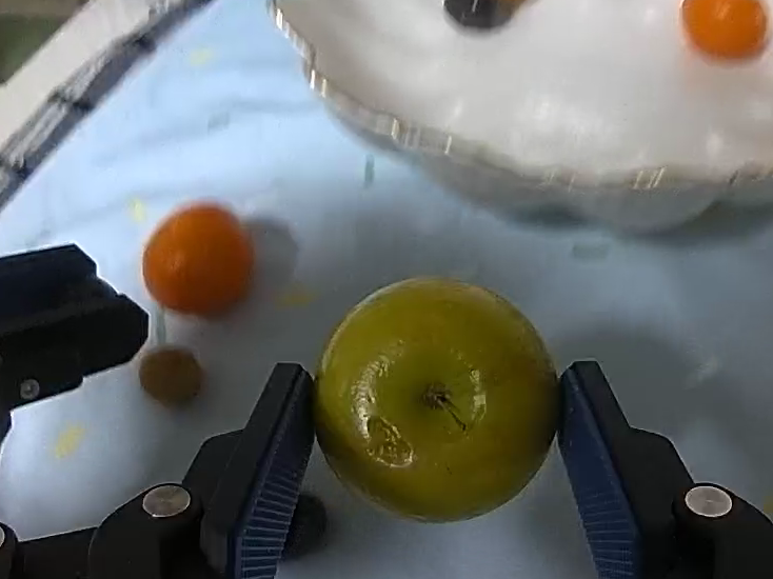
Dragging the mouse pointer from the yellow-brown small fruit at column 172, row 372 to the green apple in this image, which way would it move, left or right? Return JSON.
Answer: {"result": "right"}
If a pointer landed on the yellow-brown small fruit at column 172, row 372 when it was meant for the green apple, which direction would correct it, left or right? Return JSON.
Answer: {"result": "right"}
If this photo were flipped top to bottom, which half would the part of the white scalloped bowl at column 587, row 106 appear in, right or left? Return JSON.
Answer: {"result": "right"}
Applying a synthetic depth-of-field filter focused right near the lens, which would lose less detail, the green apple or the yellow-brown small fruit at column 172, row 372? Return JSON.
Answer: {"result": "the green apple"}
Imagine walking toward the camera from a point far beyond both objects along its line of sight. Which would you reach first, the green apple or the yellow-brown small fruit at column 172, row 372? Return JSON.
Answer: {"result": "the yellow-brown small fruit"}
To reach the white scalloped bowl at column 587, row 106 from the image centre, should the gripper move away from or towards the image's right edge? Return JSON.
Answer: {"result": "towards"}
